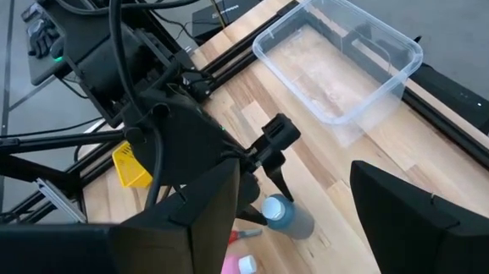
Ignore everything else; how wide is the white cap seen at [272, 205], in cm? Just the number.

3.1

